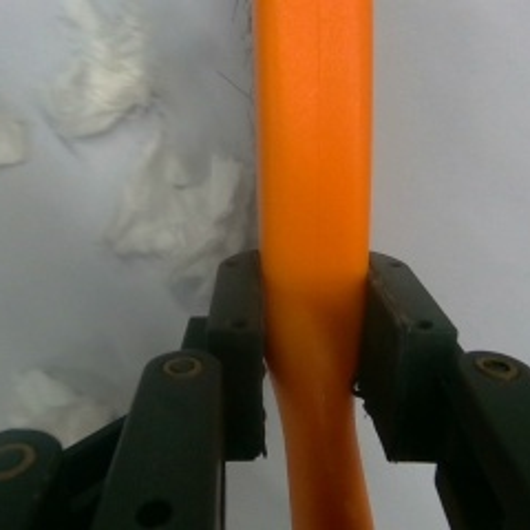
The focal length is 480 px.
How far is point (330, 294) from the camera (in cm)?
9.2
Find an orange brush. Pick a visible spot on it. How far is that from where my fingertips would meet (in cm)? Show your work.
Where the fingertips would meet: pixel (304, 292), depth ≈ 11.2 cm
Orange brush: pixel (314, 221), depth ≈ 9.0 cm
Ahead = object depth − fingertip depth = 9.0 − 11.2 = -2.2 cm
Right of the fingertips ≈ 0.0 cm
Down from the fingertips ≈ -1.4 cm
Total distance = √(ahead² + right² + down²) = √((-2.2)² + 0.0² + (-1.4)²) = 2.6 cm
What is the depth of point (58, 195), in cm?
16.1
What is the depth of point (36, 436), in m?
0.062
